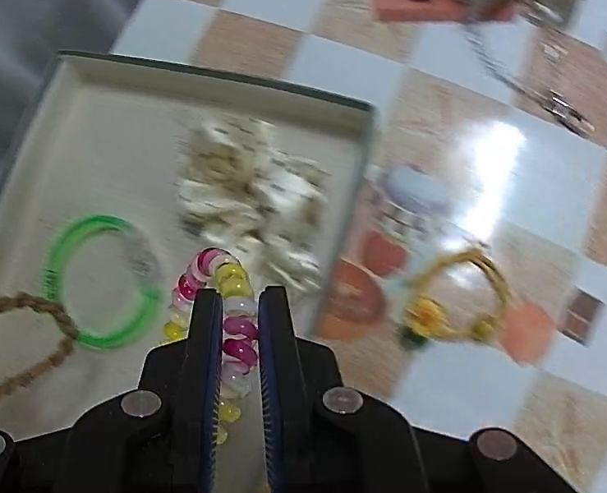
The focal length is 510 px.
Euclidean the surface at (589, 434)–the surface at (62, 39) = 663 mm.
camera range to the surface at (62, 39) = 544 mm.
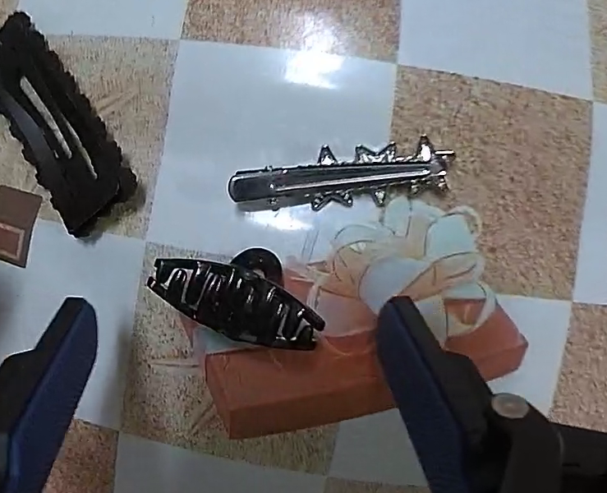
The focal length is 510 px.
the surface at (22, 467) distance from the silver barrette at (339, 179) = 108 mm.
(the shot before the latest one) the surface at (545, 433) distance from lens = 237 mm.
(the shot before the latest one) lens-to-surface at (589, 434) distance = 232 mm.
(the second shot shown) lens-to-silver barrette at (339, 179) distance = 142 mm.
